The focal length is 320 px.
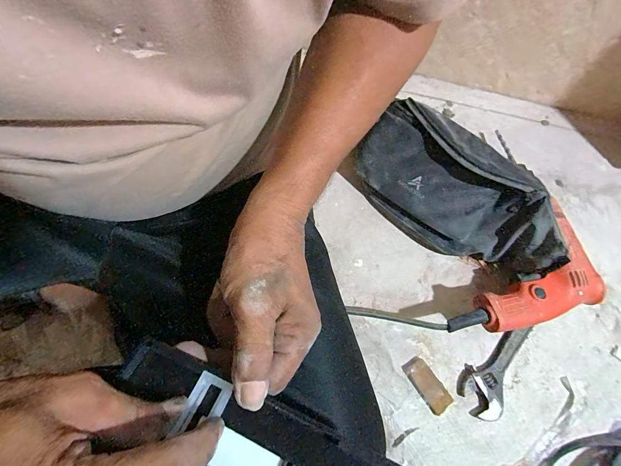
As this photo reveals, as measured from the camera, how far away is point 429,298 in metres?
0.451

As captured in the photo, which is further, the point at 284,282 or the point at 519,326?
the point at 519,326

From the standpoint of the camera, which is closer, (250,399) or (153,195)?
(250,399)

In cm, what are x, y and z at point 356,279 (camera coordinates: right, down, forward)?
(6.6, 6.6, 46.1)

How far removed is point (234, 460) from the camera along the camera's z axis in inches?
7.91

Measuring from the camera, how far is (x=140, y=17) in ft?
0.504

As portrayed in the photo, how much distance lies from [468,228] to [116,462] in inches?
17.36

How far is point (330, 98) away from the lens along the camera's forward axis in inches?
9.80

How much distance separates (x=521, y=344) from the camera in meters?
0.426

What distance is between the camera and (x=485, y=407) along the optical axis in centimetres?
39.2

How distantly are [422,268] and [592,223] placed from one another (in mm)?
276

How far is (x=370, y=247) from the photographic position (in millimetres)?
480

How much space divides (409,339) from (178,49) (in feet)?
1.325

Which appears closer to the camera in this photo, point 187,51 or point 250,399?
point 187,51

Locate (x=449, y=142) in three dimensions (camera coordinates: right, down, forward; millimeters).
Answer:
(181, -118, 423)

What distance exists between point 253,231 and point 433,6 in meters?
0.196

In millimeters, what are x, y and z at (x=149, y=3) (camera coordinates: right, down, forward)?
(-74, -106, 149)

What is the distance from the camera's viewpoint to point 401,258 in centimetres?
47.4

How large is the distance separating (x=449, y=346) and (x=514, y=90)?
45.1 centimetres

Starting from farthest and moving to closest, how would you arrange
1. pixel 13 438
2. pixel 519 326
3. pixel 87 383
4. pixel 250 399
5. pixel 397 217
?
pixel 397 217
pixel 519 326
pixel 250 399
pixel 87 383
pixel 13 438

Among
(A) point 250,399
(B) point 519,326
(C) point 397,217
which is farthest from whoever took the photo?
(C) point 397,217

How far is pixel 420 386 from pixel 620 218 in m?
0.416

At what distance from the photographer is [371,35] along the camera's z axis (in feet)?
0.815
